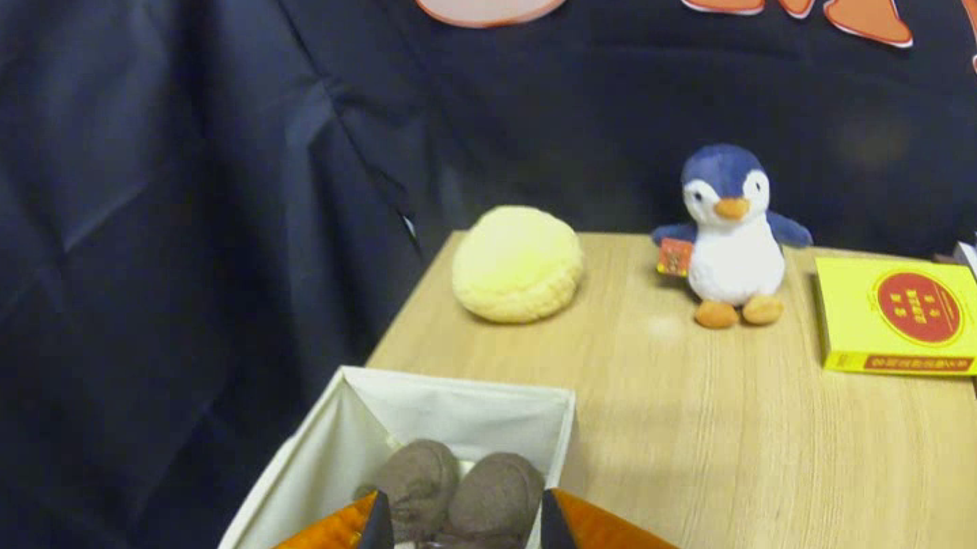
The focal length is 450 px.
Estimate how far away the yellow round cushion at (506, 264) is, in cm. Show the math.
Real size ≈ 15.7 cm
Edges: (453, 264), (582, 264)
Size in pixels = 582 - 453 = 129 px
Distance from the camera = focal length × real size / size in pixels = 450 × 15.7 / 129 = 54.8 cm
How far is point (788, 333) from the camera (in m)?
0.43
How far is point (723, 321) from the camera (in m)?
0.47
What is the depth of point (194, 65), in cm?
55.0
